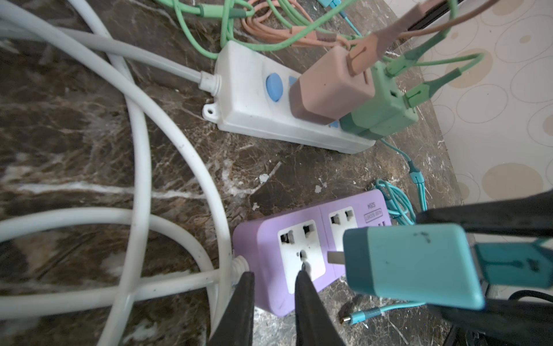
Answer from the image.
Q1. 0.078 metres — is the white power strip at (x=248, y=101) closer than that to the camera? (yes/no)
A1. No.

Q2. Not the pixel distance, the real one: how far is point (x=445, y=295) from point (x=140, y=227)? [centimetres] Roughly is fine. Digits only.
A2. 12

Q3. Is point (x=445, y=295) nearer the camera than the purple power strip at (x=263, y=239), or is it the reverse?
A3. point (x=445, y=295)

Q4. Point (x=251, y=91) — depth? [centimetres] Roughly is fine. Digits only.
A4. 13

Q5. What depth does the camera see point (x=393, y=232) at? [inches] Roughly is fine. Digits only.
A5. 3

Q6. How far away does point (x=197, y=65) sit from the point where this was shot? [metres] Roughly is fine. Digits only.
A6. 0.14

